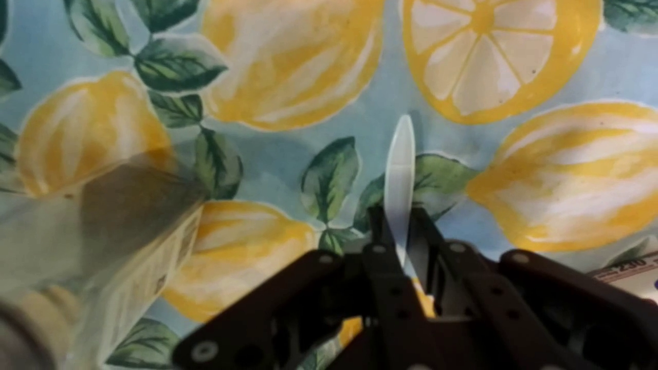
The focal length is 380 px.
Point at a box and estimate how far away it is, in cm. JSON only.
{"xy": [141, 278], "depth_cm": 12.6}
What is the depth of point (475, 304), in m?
0.094
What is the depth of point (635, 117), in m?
0.151
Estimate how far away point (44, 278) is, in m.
0.096
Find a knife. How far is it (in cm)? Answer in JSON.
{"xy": [401, 180], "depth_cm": 16.3}
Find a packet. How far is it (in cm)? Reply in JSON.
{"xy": [637, 275], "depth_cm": 16.3}
